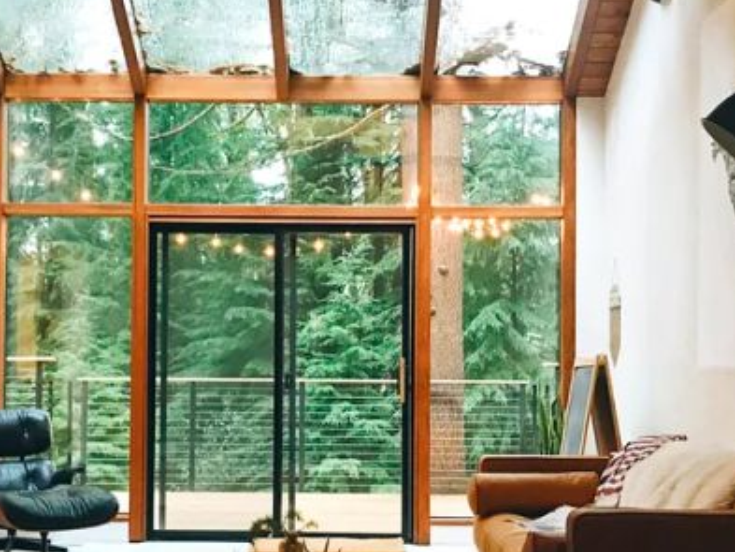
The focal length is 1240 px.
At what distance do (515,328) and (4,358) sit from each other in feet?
10.0

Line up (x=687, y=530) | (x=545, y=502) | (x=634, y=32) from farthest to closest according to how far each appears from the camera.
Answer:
(x=634, y=32), (x=545, y=502), (x=687, y=530)

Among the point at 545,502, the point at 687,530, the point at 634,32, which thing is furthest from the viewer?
the point at 634,32

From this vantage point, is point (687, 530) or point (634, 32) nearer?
point (687, 530)

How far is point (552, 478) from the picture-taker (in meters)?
5.41

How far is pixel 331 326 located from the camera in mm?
7368

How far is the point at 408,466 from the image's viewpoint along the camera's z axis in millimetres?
7315

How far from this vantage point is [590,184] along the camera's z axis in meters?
7.44

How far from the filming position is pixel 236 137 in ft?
24.3

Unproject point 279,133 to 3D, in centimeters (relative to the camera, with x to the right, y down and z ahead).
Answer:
(-53, -85, 743)

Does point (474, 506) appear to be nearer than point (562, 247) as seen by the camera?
Yes

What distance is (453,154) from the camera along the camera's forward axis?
7494 mm

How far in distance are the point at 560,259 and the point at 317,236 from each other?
4.76ft

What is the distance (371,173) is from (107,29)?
1751 mm

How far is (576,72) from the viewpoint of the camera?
23.9ft

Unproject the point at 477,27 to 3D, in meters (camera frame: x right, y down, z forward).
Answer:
(0.62, -1.42, 7.21)

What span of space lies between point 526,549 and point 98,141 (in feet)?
15.6

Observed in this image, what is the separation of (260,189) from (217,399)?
4.18ft

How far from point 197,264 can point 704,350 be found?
3.25 metres

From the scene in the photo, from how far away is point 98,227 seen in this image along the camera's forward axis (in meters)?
7.37

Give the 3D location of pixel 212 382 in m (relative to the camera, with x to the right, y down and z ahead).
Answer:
(-0.93, 0.64, 7.34)

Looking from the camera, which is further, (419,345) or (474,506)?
(419,345)

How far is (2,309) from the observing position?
7304mm
